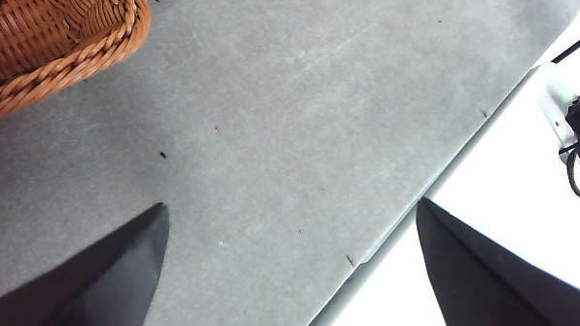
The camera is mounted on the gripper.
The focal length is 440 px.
> how far do I still have to push forward to be even with the wicker basket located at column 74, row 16
A rough figure will do.
Approx. 19 cm.
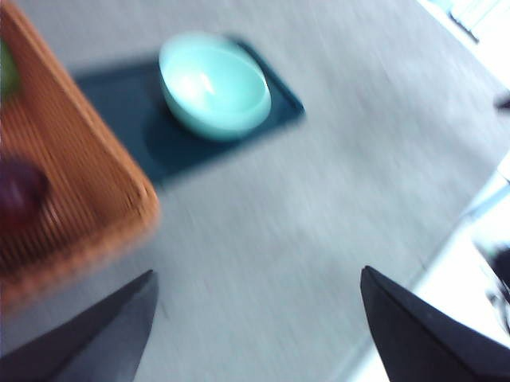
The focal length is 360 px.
> how far do I still have to push forward to be even with the wicker basket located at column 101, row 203
A rough figure will do.
Approx. 19 cm.
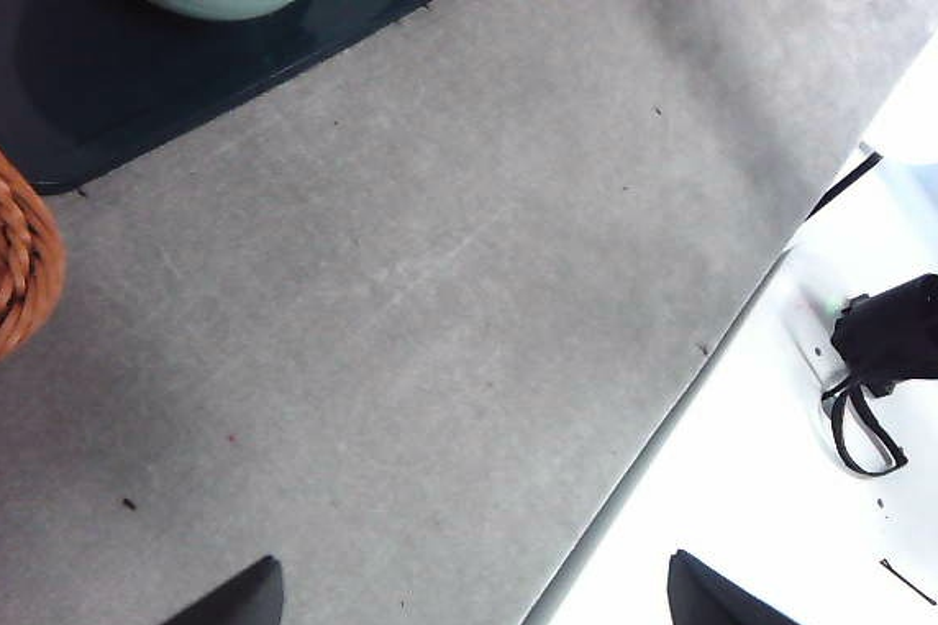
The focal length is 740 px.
> how far do I still have to push forward to be even with the dark tray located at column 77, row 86
A rough figure will do.
Approx. 22 cm.
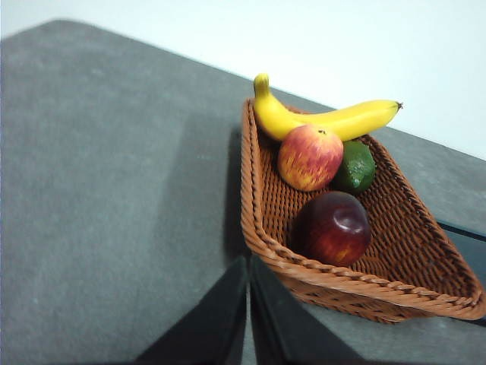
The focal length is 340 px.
> how far do I still have to push forward to be even with the green fruit
A rough figure will do.
Approx. 27 cm.
